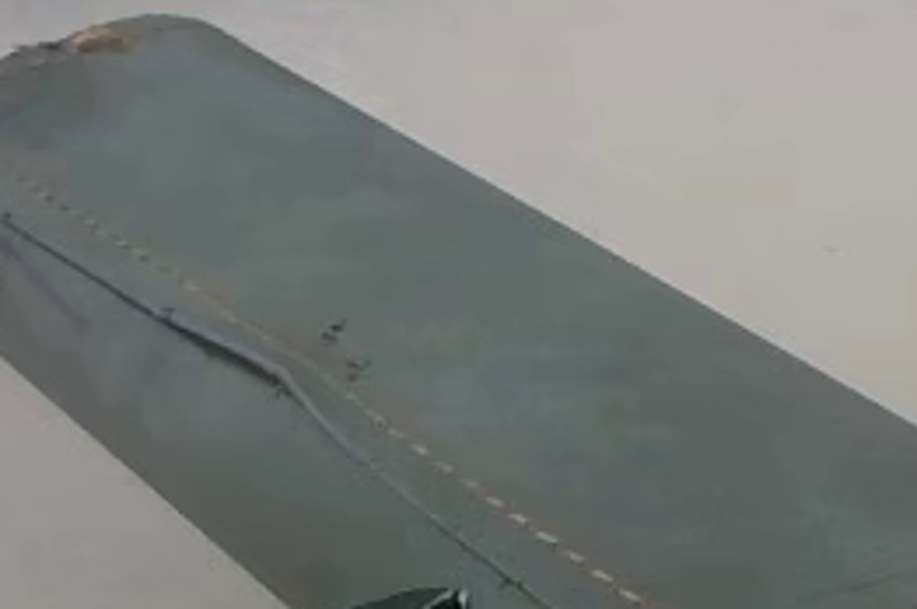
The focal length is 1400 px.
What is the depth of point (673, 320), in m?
0.151
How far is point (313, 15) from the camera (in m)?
0.233
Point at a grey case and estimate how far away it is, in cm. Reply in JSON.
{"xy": [764, 607], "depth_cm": 12.0}
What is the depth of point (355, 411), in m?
0.137
